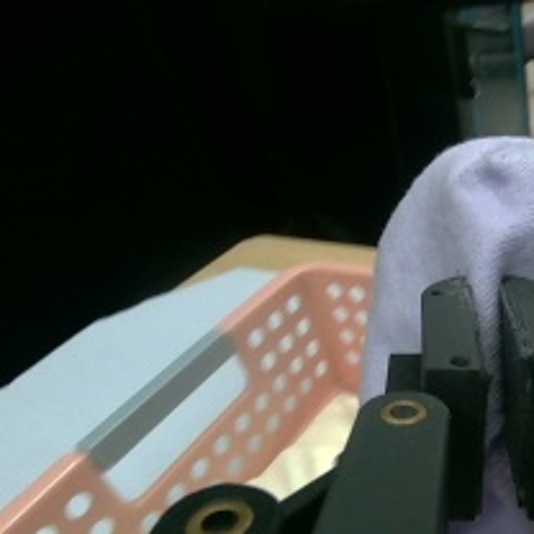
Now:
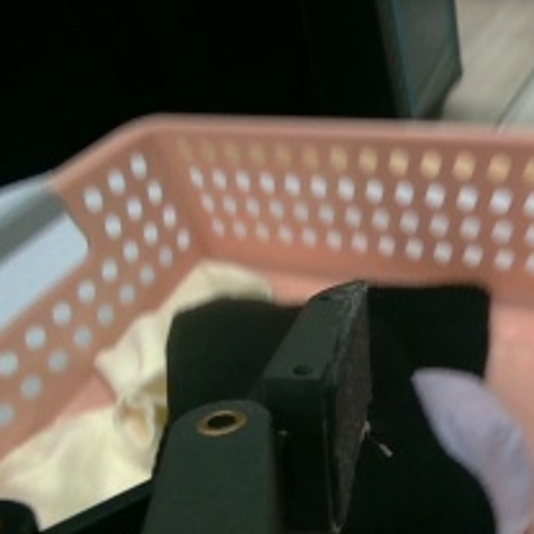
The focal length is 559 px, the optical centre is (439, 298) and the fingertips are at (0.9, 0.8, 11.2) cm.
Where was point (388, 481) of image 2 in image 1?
out of view
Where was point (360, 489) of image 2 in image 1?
out of view
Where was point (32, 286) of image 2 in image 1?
[200, 421]
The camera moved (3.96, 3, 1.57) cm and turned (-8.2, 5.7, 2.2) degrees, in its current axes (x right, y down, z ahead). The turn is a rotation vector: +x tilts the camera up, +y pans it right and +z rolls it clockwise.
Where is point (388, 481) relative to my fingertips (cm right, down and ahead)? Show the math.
Match in image 1: out of view, so can't triangulate
Depth by eye ≈ 15.9 cm
Right of the camera = (x - centre x) × depth / focal length = (388 - 439) × 15.9 / 559 = -1.5 cm
Down from the camera = (y - centre y) × depth / focal length = (481 - 298) × 15.9 / 559 = 5.2 cm
Offset = (right, down, depth) - fingertips = (-1.5, 5.2, 15.9) - (0.9, 0.8, 11.2) = (-2.4, 4.4, 4.7) cm
Between the fingers? no
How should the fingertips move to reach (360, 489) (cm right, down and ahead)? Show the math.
Match in image 1: out of view, so can't triangulate
Depth by eye ≈ 15.9 cm
Right of the camera = (x - centre x) × depth / focal length = (360 - 439) × 15.9 / 559 = -2.2 cm
Down from the camera = (y - centre y) × depth / focal length = (489 - 298) × 15.9 / 559 = 5.4 cm
Offset = (right, down, depth) - fingertips = (-2.2, 5.4, 15.9) - (0.9, 0.8, 11.2) = (-3.1, 4.6, 4.7) cm
Between the fingers? no
